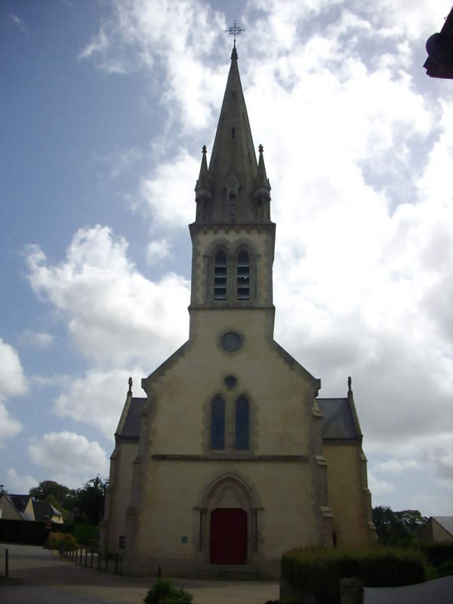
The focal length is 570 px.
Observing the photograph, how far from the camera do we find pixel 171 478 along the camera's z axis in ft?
81.7

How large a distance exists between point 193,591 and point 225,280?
14850 millimetres

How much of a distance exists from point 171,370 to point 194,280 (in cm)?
497

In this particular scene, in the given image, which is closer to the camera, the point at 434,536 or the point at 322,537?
the point at 322,537

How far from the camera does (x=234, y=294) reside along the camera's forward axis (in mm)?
28625

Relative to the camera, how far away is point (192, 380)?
26547 mm

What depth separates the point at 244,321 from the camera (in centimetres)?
2775

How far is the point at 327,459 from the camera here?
3030 cm

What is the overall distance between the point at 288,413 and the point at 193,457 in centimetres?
466

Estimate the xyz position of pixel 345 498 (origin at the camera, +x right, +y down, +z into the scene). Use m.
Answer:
(6.03, 9.95, 28.95)

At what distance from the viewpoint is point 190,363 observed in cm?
2692

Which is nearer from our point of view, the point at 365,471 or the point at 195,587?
the point at 195,587

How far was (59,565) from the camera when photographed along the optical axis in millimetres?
27438

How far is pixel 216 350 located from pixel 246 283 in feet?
13.2

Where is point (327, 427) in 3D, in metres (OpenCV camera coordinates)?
(5.68, 7.01, 31.98)

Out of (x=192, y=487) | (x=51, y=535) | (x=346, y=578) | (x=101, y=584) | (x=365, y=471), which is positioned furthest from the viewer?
(x=51, y=535)

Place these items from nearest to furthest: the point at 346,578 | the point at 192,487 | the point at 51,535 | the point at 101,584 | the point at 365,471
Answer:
the point at 346,578
the point at 101,584
the point at 192,487
the point at 365,471
the point at 51,535

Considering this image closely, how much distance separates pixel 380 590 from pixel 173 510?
44.0 ft

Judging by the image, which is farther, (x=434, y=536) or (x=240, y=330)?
(x=434, y=536)

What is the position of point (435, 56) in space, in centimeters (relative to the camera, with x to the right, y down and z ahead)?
(338, -396, 923)

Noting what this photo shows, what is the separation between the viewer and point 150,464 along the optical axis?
2502 centimetres

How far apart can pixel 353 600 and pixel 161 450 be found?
46.1 feet

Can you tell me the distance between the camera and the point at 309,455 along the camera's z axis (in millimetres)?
24766
